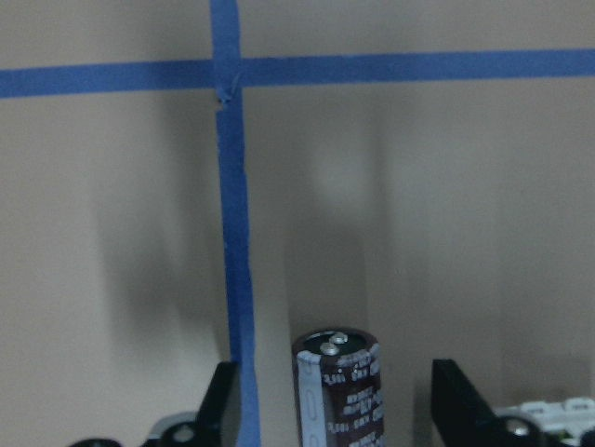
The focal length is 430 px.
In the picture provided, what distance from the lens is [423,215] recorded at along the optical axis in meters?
0.160

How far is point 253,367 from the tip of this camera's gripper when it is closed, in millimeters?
31

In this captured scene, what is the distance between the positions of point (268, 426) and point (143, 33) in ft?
0.503

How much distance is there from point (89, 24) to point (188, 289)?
100mm

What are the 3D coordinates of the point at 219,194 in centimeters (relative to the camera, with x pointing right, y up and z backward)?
(-3.0, 1.0, -15.8)

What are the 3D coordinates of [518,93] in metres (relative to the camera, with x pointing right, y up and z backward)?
(0.079, 0.047, -0.156)

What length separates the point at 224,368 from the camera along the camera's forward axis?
148 mm

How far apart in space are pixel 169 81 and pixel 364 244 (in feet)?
0.302

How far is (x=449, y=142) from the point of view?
0.157 metres

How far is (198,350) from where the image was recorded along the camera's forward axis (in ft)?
0.540

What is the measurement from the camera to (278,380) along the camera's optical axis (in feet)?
0.547

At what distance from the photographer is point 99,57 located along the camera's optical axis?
15.2cm

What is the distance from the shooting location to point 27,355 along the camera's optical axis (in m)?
0.163

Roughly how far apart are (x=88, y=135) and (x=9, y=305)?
0.071m

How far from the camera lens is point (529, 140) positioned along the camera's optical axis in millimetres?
158

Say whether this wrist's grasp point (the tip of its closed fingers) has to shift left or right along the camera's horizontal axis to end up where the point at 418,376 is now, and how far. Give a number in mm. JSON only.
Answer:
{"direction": "right", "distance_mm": 34}

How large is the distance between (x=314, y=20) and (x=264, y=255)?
0.283 ft

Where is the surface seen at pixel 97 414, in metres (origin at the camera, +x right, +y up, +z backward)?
(-0.079, -0.075, -0.167)

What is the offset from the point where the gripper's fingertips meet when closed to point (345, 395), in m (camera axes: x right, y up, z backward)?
(0.002, 0.003, 0.023)

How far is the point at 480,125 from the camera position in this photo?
0.515 feet
